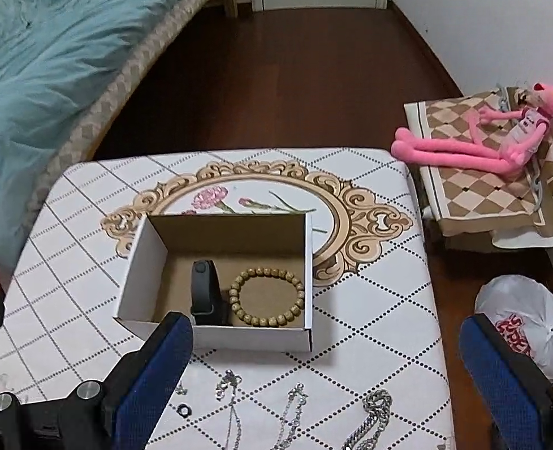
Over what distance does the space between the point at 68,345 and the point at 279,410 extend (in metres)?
0.261

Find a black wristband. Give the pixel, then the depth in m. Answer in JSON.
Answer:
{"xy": [205, 292], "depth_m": 0.321}

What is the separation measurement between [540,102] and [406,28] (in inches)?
57.40

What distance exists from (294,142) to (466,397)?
958 millimetres

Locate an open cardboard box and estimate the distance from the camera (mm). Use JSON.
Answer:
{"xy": [142, 271], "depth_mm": 348}

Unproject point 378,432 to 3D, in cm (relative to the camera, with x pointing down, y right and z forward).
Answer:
(19.1, 8.7, 26.8)

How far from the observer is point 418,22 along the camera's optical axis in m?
1.562

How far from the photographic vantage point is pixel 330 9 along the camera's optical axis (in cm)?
205.0

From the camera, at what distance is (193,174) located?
496 millimetres

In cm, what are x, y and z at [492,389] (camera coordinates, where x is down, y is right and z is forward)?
(4.7, 5.8, 7.6)

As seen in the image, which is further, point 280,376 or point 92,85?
point 92,85

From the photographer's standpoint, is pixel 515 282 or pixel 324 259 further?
pixel 515 282

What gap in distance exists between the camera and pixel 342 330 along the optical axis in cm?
33.7

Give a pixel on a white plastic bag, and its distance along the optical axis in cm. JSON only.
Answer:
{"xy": [526, 328], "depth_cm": 53.7}

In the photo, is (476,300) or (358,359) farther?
(476,300)

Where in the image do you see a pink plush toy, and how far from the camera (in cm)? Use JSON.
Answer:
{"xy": [492, 141], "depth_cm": 79.3}

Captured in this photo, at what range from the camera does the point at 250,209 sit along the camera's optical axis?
444mm

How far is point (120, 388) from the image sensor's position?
7.4cm

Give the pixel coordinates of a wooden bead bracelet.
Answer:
[267,296]

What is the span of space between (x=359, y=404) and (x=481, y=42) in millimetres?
1243

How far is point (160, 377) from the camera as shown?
0.089 m

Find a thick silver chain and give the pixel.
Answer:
(366, 427)

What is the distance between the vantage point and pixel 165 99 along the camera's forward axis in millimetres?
1471
